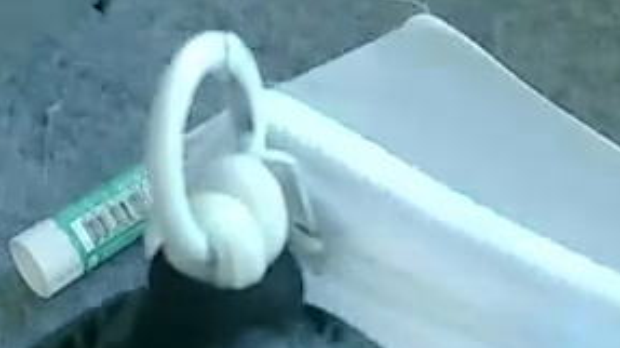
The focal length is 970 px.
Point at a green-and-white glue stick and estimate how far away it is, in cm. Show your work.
Pixel: (70, 243)
Endpoints: (72, 204), (104, 258)
Span in pixels = √((104 − 72)² + (258 − 204)²) = 63 px
True span ≈ 1.9 cm
Depth = focal length × true span / span in pixels = 970 × 1.9 / 63 = 29.3 cm
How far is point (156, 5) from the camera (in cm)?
38.6
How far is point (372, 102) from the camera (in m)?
0.355
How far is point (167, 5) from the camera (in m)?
0.387
